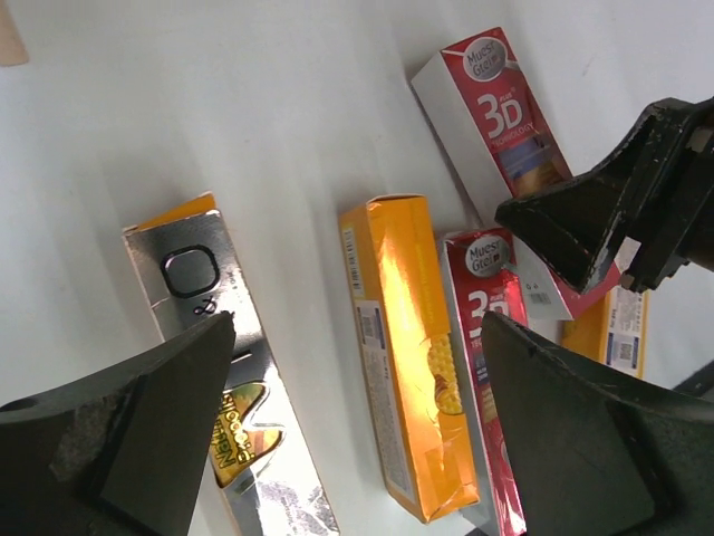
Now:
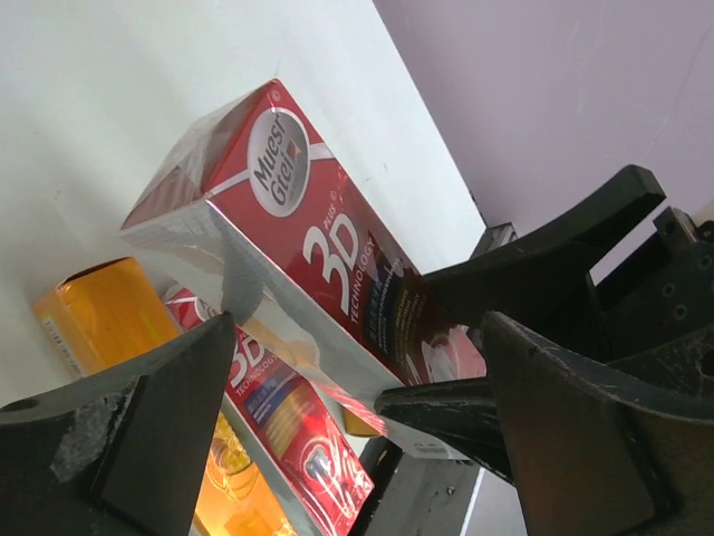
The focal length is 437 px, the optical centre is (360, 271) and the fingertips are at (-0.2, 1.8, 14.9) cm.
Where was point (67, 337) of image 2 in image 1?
[358, 247]
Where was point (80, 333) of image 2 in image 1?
[372, 244]
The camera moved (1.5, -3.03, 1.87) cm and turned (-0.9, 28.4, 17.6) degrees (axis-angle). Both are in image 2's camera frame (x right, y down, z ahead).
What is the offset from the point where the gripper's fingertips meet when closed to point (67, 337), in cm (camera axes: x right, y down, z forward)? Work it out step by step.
In image 1: (358, 247)
Lens distortion: small
With the camera's turn undone = (358, 247) rotated by (0.9, -28.4, -17.6) degrees = (115, 275)
Disparity in y = 275 − 337 = -62 px
Pixels from centre = 275 − 271 = 4 px
Depth = (focal length × move down − pixels from centre × move ahead) / disparity = (437 × (-3.03) − 4 × 1.87) / (-62) = (-1324.11 − 7.48) / (-62) = -1331.59 / (-62) = 21.5 cm
Right of the camera ≈ -14.6 cm
Down from the camera ≈ 3.3 cm
Offset = (right, down, depth) − fingertips = (-14.6, 3.3, 21.5) − (-0.2, 1.8, 14.9) = (-14.4, 1.5, 6.6) cm
If I closed now, would that point be between the fingertips? no
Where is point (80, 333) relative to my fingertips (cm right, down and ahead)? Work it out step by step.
In image 1: (372, 244)
Lens distortion: small
With the camera's turn undone = (372, 244) rotated by (0.9, -28.4, -17.6) degrees = (131, 267)
Disparity in y = 267 − 333 = -66 px
Pixels from centre = 267 − 271 = -4 px
Depth = (focal length × move down − pixels from centre × move ahead) / disparity = (437 × (-3.03) − (-4) × 1.87) / (-66) = (-1324.11 − (-7.48)) / (-66) = -1316.63 / (-66) = 19.9 cm
Right of the camera = (x − centre x) × depth / focal length = (80 − 360) × 19.9 / 437 = -12.8 cm
Down from the camera = (y − centre y) × depth / focal length = (333 − 271) × 19.9 / 437 = 2.8 cm
Offset = (right, down, depth) − fingertips = (-12.8, 2.8, 19.9) − (-0.2, 1.8, 14.9) = (-12.6, 1.0, 5.0) cm
If I closed now, would that point be between the fingertips? no
